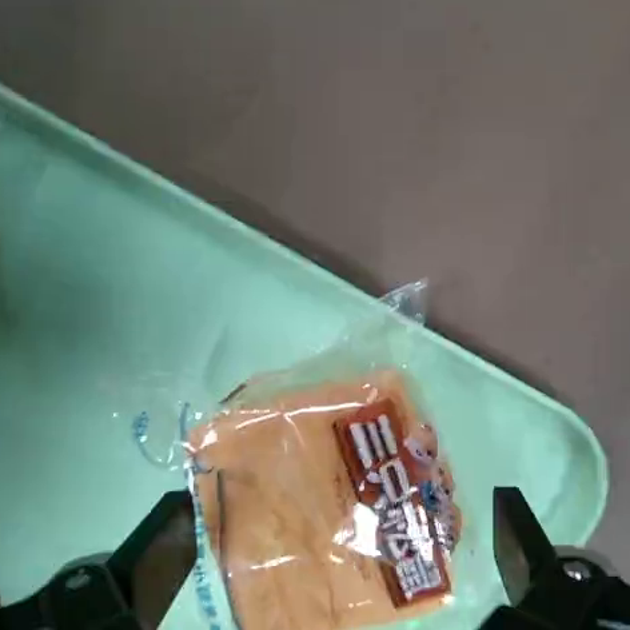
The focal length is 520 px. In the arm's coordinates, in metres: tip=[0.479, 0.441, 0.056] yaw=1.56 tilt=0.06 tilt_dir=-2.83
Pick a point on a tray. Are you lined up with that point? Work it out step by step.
Tray: pixel (106, 292)
Where the gripper would land: (348, 493)
Offset right in the picture ≈ -0.098 m
Offset up in the picture ≈ 0.060 m
Picture right, in the arm's axes = (cos(yaw), sin(yaw)) = (cos(1.56), sin(1.56)) = (0.011, 1.000)
Picture up, in the arm's axes = (-sin(yaw), cos(yaw)) = (-1.000, 0.011)
Move = offset right · picture right + offset up · picture up = -0.098 · (0.011, 1.000) + 0.060 · (-1.000, 0.011) = (-0.061, -0.097) m
Target = tip + move = (0.479, 0.441) + (-0.061, -0.097) = (0.418, 0.344) m
Distance to move = √((-0.061)² + (-0.097)²) = 0.115 m
Lined up (within 0.02 m)? 0.115 ≥ 0.02, so no
